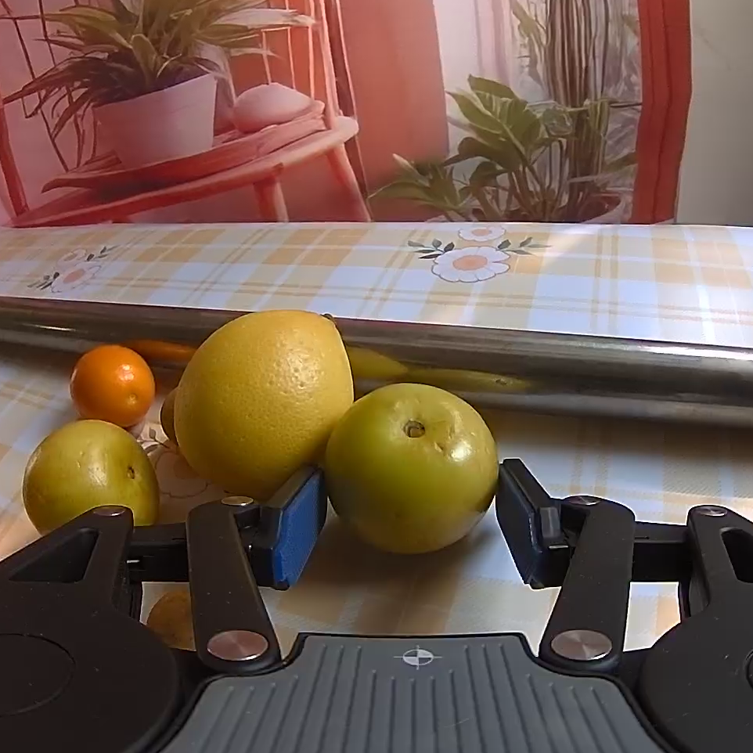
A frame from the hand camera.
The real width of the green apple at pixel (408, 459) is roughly 4.2cm.
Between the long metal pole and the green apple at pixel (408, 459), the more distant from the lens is the long metal pole.
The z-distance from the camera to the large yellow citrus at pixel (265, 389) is 15.6cm.
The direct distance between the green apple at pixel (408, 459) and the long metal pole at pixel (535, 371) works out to 6.8cm.
